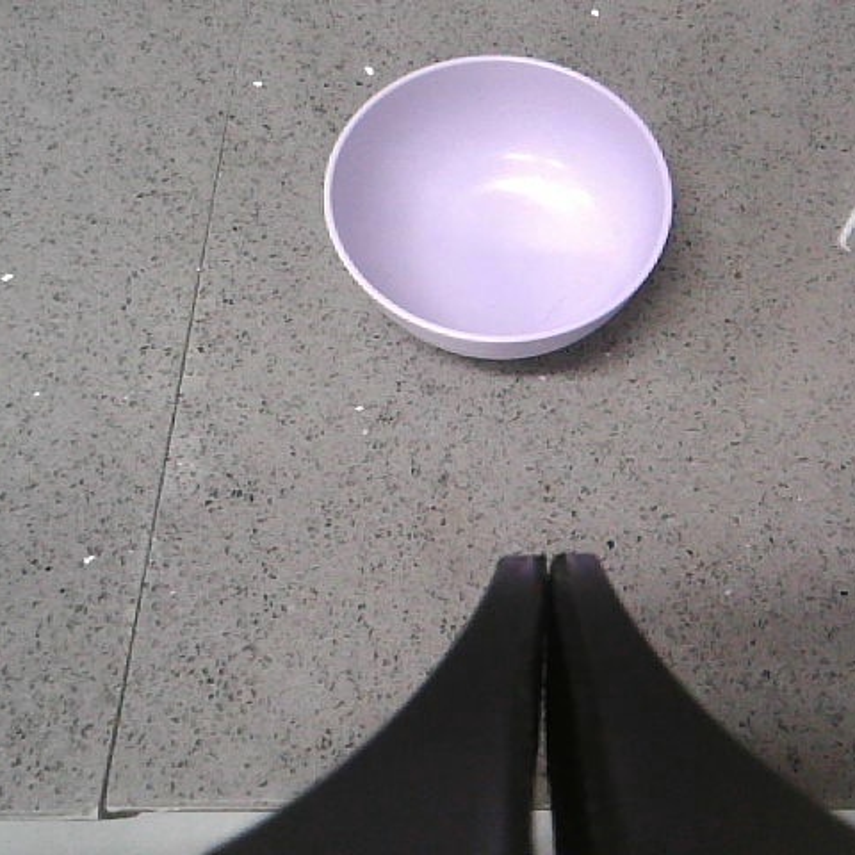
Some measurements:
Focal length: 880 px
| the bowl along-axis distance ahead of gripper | 297 millimeters |
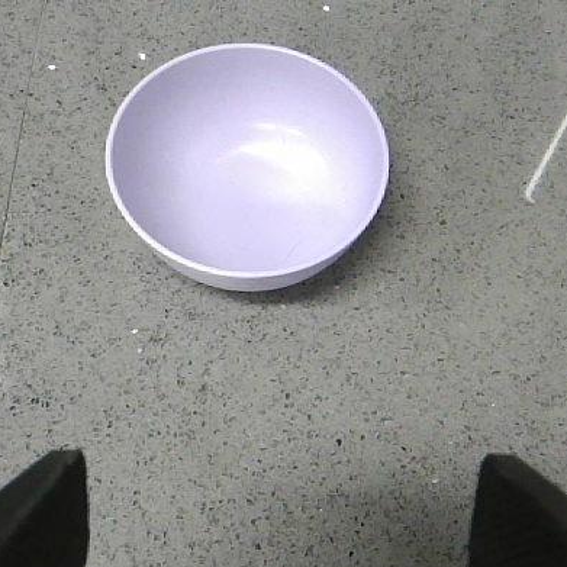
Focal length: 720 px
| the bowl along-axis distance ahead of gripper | 297 millimeters |
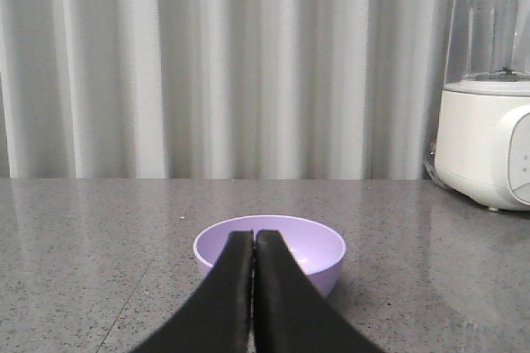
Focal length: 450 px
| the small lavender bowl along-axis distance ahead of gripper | 265 millimeters |
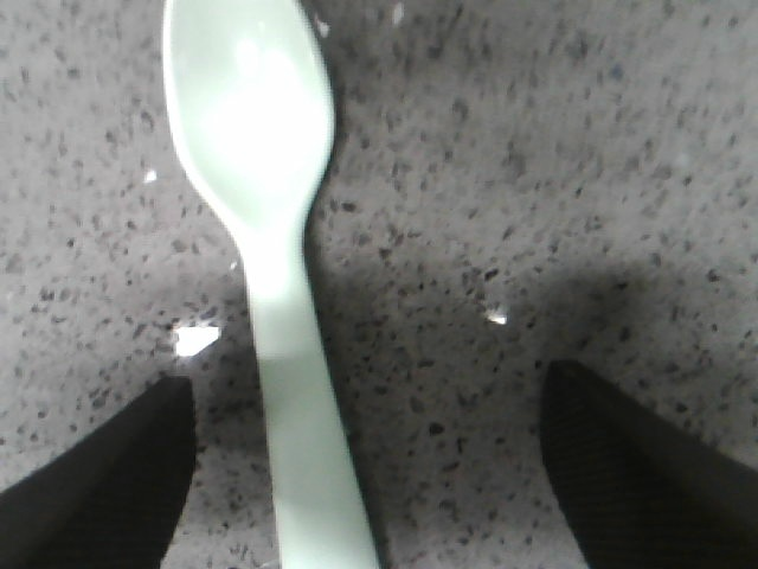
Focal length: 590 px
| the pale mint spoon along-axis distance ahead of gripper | 18 millimeters |
